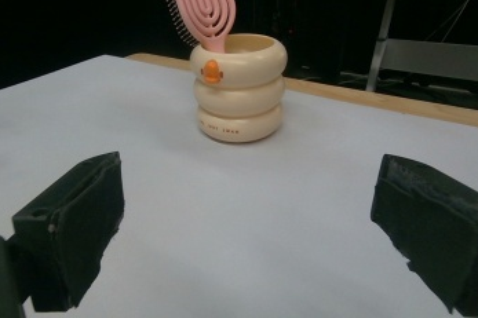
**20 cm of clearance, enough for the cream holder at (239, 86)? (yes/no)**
yes

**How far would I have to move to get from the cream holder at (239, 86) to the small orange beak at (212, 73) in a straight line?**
Somewhere around 2.8 cm.

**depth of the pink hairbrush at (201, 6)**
About 29.8 cm.

